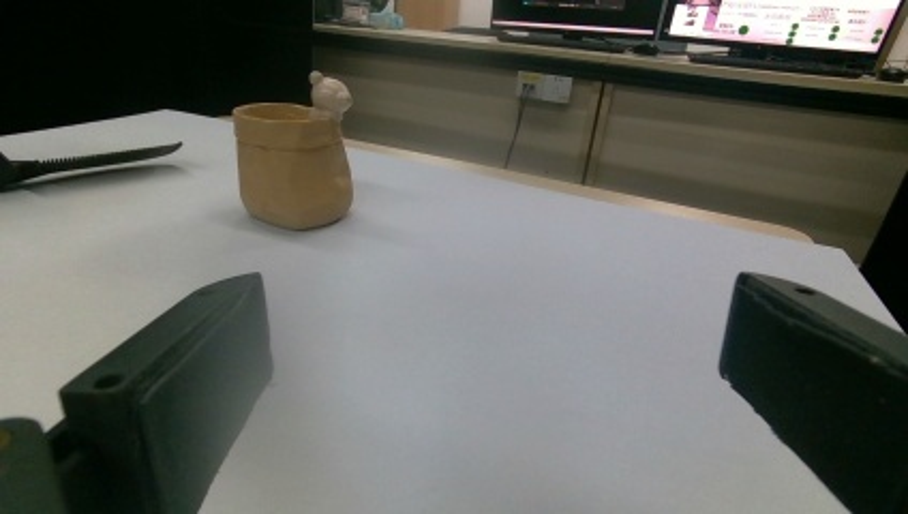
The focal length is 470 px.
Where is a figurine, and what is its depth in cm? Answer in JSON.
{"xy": [333, 101], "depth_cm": 32.5}
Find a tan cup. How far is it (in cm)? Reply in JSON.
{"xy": [292, 155], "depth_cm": 31.6}
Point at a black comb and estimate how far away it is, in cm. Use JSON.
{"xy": [26, 165], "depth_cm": 37.0}
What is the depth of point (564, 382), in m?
0.218
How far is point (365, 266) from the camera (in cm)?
30.1
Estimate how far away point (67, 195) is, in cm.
36.9
